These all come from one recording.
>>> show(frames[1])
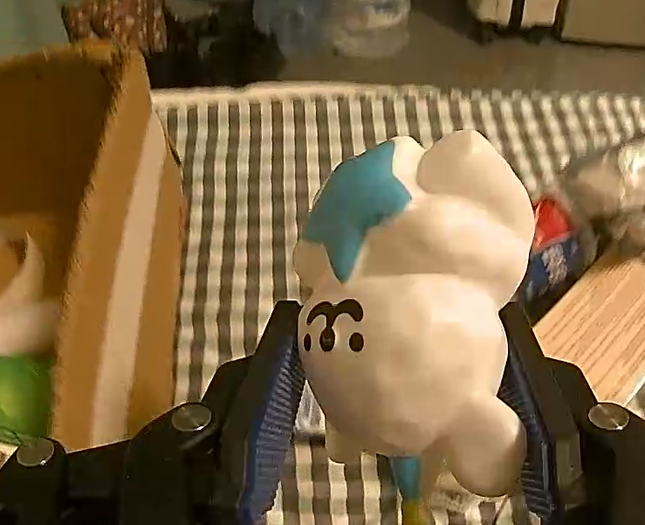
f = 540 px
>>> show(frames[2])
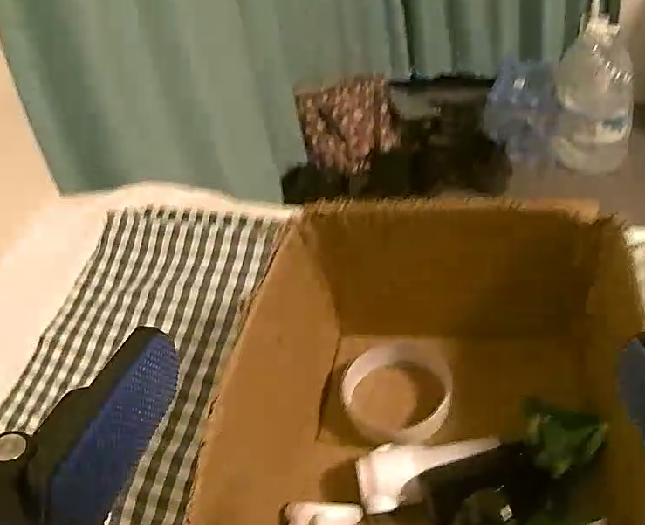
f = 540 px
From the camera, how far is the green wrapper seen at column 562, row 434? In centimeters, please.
32.3 centimetres
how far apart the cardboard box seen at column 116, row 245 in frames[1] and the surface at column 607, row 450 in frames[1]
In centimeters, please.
22.0 centimetres
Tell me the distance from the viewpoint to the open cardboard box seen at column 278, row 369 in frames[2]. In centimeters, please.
34.8 centimetres
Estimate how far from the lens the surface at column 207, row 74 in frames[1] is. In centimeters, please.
143.6 centimetres
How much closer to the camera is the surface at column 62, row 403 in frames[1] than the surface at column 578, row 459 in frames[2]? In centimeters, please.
14.4 centimetres
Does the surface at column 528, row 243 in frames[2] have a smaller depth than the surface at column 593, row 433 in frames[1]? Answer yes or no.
no
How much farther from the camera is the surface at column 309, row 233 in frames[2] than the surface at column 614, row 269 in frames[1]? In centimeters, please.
8.0 centimetres
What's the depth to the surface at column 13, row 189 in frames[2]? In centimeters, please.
61.2 centimetres
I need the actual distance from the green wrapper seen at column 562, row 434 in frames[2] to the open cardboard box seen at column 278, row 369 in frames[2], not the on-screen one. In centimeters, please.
19.3 centimetres
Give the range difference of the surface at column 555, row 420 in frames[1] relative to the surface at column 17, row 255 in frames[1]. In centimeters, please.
-30.6 centimetres
